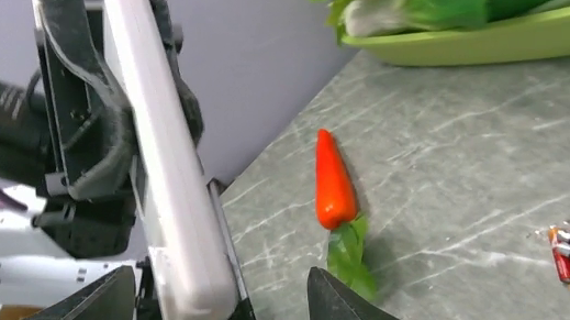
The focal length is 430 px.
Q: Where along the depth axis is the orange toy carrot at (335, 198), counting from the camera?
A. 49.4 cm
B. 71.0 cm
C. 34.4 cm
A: A. 49.4 cm
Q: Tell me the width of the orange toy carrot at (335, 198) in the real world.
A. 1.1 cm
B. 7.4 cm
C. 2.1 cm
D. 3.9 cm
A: D. 3.9 cm
